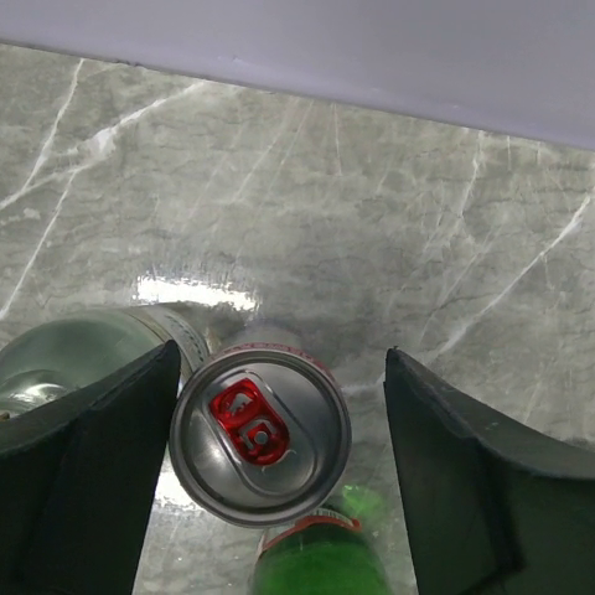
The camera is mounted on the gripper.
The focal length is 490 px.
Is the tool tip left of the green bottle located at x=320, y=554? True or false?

true

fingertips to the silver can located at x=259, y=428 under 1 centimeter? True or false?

false

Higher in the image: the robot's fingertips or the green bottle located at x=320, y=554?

the robot's fingertips

